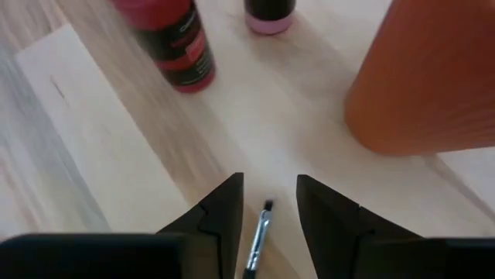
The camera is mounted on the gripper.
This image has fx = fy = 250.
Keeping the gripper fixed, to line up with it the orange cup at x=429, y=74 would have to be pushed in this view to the left.
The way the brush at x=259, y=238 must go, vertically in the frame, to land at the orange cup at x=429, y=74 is up.
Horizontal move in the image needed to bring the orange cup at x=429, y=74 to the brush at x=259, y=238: left.
